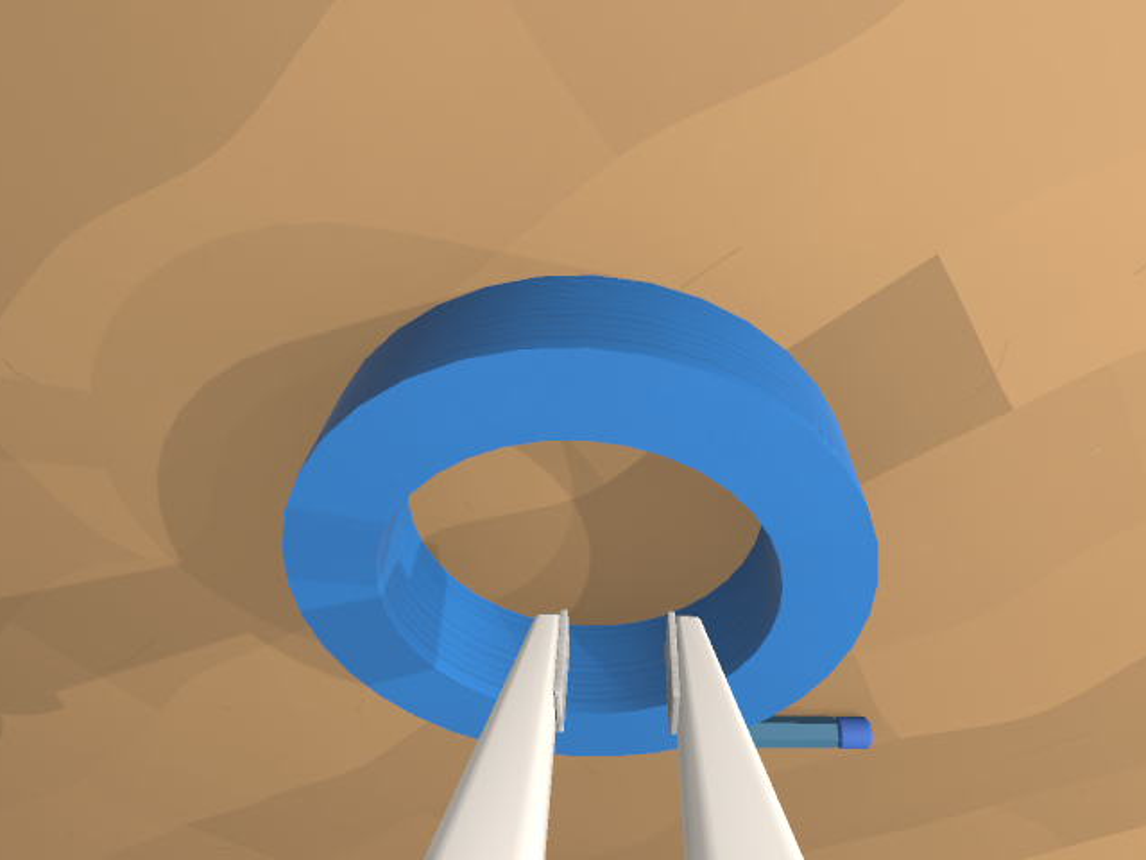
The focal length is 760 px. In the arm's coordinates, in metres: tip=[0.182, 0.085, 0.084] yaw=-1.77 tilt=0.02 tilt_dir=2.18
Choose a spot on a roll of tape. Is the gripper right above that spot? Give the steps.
Roll of tape: pixel (597, 389)
Where the gripper would land: (620, 498)
Error right in the picture ≈ -0.004 m
Error up in the picture ≈ 0.043 m
Picture right, in the arm's axes = (cos(yaw), sin(yaw)) = (cos(-1.77), sin(-1.77)) = (-0.198, -0.980)
Picture up, in the arm's axes = (-sin(yaw), cos(yaw)) = (0.980, -0.198)
Move = error right × picture right + error up × picture up = -0.004 × (-0.198, -0.980) + 0.043 × (0.980, -0.198) = (0.043, -0.005) m
Goal = tip + move = (0.182, 0.085) + (0.043, -0.005) = (0.225, 0.080) m
Length of the move = √(0.043² + (-0.005)²) = 0.043 m
Lined up (within 0.02 m)? 0.043 ≥ 0.02, so no
